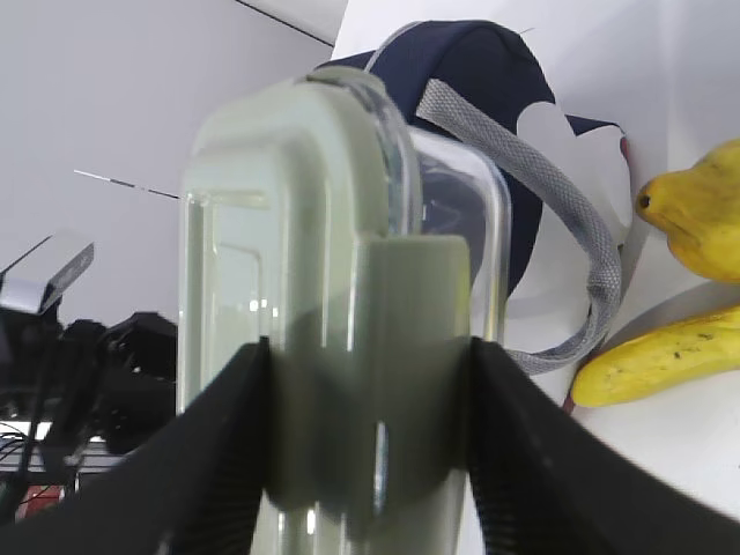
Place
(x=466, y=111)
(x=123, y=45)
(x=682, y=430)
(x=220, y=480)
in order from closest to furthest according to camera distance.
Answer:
(x=220, y=480) < (x=466, y=111) < (x=682, y=430) < (x=123, y=45)

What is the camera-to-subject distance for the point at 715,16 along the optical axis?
0.368 meters

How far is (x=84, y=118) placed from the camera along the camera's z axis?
1.066 meters

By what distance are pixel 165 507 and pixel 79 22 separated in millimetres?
1149

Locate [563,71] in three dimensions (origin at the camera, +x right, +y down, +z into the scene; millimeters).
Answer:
(156, -152, 468)

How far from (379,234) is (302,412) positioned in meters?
0.035

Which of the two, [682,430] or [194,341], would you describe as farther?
[682,430]

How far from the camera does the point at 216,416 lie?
86mm

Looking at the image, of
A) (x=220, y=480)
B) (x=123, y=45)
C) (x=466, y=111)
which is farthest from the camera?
(x=123, y=45)

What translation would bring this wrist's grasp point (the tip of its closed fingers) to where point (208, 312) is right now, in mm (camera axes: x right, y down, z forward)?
(-39, -11, 20)

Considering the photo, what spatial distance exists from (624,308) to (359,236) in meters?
0.329

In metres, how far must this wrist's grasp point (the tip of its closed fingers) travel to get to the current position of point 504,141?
0.163

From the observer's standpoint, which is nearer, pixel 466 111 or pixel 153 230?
pixel 466 111

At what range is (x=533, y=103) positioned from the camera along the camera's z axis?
307 mm

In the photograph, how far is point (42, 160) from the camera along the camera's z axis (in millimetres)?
1064

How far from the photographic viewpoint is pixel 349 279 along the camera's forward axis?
0.094 m

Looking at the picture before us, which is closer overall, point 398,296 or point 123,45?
point 398,296

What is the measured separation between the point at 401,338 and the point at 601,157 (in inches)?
13.66

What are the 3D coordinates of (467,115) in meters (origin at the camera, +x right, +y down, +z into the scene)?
(0.041, -0.061, 0.244)

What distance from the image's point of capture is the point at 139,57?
1064 millimetres

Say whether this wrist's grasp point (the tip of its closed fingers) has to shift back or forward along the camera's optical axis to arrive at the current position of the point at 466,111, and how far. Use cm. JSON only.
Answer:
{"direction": "forward", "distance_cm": 12.3}

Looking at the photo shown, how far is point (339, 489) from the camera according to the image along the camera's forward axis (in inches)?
3.76

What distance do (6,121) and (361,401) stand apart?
3.821 feet

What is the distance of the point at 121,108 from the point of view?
108.4cm

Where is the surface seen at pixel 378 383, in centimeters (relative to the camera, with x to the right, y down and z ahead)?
(0.1, 2.1, 9.3)

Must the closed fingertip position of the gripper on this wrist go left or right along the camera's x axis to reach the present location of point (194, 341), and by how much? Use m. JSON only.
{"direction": "left", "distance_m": 0.044}

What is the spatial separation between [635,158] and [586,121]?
0.155ft
